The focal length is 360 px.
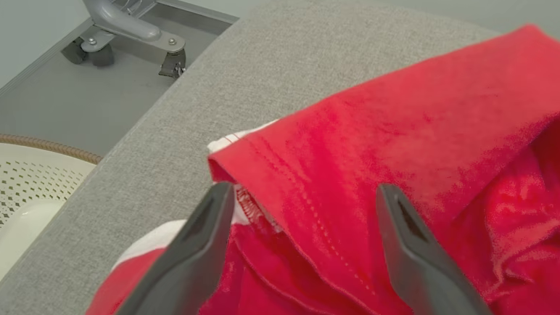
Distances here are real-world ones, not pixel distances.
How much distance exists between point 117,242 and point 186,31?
78.7 centimetres

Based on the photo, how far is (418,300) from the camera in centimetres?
7.4

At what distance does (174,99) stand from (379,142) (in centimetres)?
18.7

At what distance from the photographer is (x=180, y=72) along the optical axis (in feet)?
2.68

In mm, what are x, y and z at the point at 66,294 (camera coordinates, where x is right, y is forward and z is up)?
(-108, 178, -69)

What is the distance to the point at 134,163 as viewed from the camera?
0.23 metres

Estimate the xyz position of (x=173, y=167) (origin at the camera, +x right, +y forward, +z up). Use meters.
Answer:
(-0.065, 0.218, -0.006)

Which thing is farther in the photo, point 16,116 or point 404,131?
point 16,116

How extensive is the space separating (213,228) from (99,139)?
0.73m

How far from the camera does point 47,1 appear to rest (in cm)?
67.8

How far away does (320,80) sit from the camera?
0.25 metres

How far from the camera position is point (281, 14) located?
0.32 meters

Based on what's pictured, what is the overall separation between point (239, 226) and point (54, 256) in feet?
0.43

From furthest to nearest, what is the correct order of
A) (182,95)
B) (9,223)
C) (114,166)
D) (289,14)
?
(9,223)
(289,14)
(182,95)
(114,166)

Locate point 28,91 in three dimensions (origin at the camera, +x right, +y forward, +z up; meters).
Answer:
(-0.545, 0.786, 0.143)

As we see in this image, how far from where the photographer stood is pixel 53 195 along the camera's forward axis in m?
0.60

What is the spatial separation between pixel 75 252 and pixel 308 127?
15.4 cm

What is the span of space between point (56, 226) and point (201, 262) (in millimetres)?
171

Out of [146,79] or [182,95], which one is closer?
[182,95]

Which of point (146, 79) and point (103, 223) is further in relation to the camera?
point (146, 79)

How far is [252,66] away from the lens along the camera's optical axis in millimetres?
274

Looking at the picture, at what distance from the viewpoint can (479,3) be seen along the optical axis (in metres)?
0.56

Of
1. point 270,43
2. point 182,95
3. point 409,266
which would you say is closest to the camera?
point 409,266
